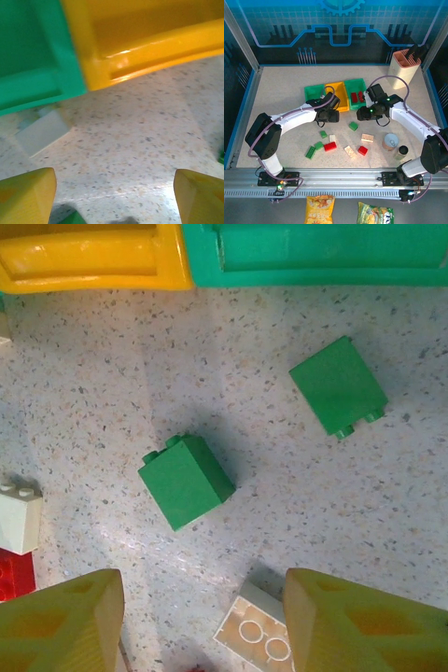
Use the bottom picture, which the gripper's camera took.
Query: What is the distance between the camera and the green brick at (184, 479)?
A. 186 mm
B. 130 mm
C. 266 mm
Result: A. 186 mm
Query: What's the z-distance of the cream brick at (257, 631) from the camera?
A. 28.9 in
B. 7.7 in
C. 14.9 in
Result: B. 7.7 in
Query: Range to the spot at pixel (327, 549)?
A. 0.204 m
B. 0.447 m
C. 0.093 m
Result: A. 0.204 m
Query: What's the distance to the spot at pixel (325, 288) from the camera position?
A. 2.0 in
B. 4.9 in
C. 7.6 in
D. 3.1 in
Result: C. 7.6 in
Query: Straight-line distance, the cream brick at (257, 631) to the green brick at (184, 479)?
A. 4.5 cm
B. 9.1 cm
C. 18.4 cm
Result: B. 9.1 cm
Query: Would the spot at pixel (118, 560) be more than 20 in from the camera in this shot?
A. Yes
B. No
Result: B. No
